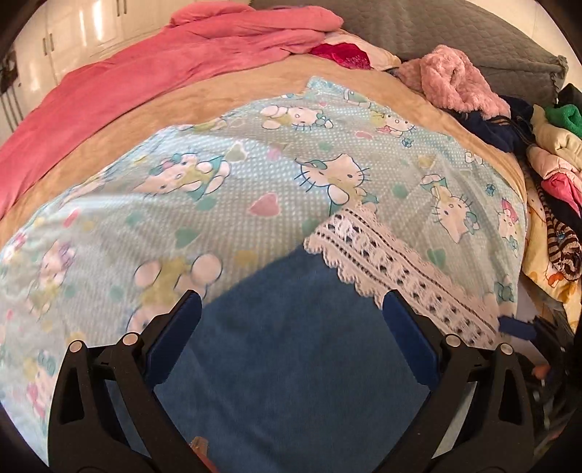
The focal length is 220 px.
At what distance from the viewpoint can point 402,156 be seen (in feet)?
1.004

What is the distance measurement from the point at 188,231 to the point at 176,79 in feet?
1.726

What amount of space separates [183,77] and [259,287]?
0.623 metres

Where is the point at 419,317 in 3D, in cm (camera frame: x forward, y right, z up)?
(8.0, 5.5, -3.6)

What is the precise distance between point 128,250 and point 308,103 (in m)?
0.388

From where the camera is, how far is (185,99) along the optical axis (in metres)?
0.408

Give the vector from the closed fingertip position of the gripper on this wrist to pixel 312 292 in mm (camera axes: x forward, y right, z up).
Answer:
(36, 17, -11)

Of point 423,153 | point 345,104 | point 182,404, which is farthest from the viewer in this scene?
point 345,104

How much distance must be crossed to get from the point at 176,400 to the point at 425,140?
49.7 cm

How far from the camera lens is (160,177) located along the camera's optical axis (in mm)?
252

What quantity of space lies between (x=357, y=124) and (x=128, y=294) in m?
0.406

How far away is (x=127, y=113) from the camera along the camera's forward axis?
1.261 feet

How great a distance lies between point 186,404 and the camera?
112 mm

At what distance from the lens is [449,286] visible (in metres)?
0.162

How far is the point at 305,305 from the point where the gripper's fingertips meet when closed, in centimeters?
3.8

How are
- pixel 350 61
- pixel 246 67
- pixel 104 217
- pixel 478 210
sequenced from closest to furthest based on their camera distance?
pixel 104 217, pixel 478 210, pixel 246 67, pixel 350 61

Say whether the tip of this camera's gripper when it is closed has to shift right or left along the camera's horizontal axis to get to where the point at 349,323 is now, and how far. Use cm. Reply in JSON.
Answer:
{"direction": "right", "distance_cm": 4.4}

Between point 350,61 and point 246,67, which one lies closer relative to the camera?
point 246,67

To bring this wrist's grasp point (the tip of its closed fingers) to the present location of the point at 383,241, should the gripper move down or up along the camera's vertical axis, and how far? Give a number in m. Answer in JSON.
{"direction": "up", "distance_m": 0.027}

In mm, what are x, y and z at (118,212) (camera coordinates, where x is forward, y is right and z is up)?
(211, -207, 24)

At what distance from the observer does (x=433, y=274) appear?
17.0 centimetres

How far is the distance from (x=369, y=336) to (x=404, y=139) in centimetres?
33.6

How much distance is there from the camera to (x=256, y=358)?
5.42 inches

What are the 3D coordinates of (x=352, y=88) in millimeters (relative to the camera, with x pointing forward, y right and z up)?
(493, 165, 383)

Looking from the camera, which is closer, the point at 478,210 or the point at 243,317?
the point at 243,317

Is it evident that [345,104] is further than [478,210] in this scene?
Yes

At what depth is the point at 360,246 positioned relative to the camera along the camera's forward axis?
0.603 ft
